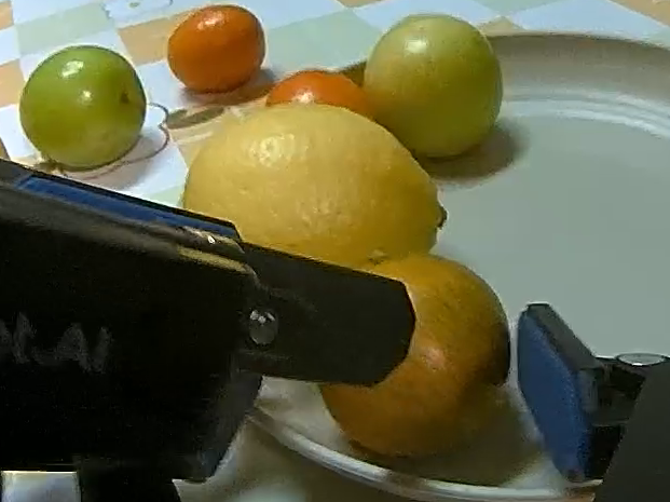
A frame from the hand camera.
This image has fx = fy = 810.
Which border of the frame, right or left, lies nearest the cream plate at (656, 195)?
=> right
If the rule is 'grab the lemon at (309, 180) unless it is closer to the camera than the small orange fruit at (219, 44)', should the lemon be grabbed?
=> no
Suppose we store range-from-camera for the small orange fruit at (219, 44) and the lemon. Which gets the maximum of the two ranges, the lemon or the small orange fruit at (219, 44)?
=> the small orange fruit
If you swept your eyes up from the bottom edge of the picture, which of the lemon or the small orange fruit at (219, 44) would you come to first?
=> the lemon
Would a gripper starting at the right edge of the image have more or less risk of hitting the small orange fruit at (219, 44) than one at the left edge?
=> less
